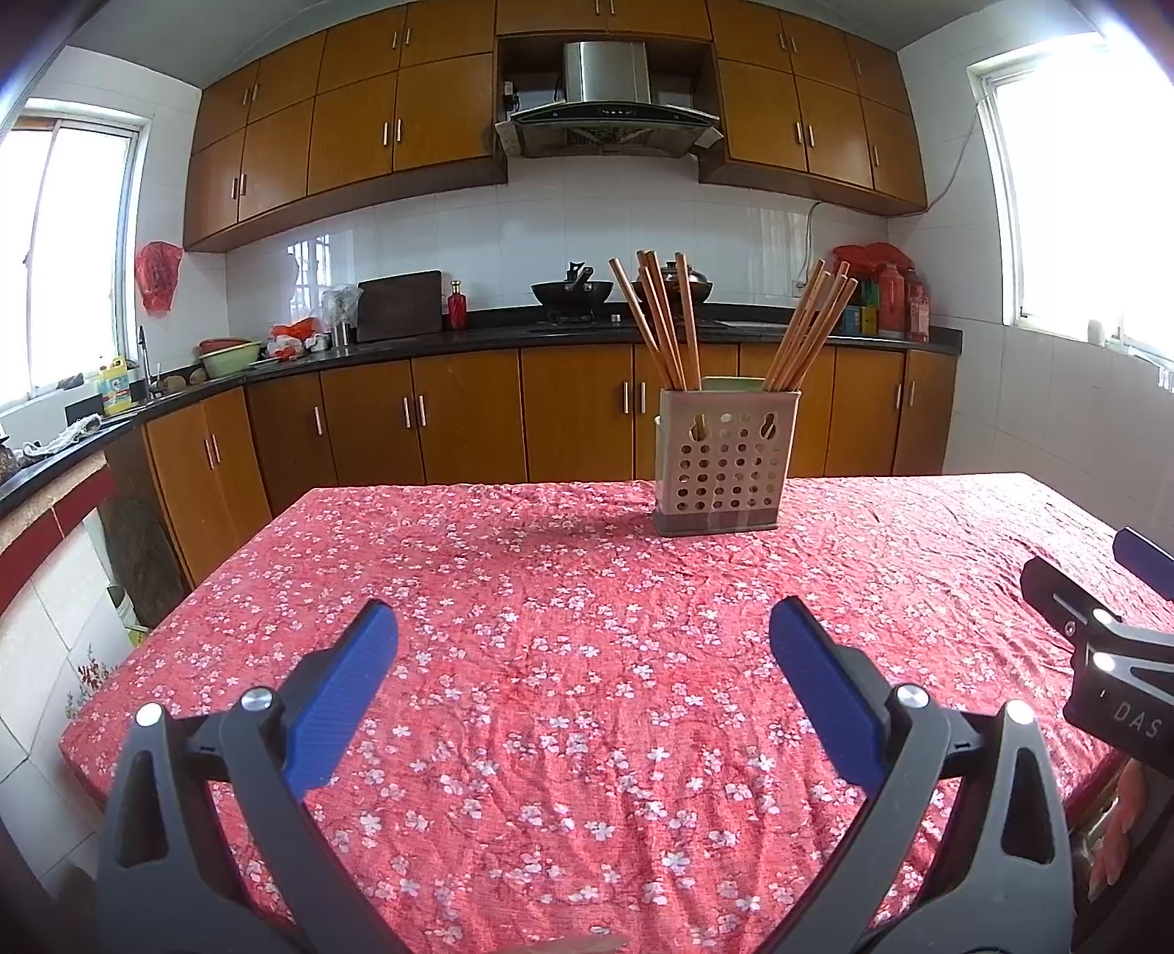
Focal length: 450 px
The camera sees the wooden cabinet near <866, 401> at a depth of 60.5 in.
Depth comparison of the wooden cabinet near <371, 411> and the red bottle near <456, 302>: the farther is the red bottle.
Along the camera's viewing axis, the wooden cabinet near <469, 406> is 58.4 in out.
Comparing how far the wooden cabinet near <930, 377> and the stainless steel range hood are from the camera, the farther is the wooden cabinet.
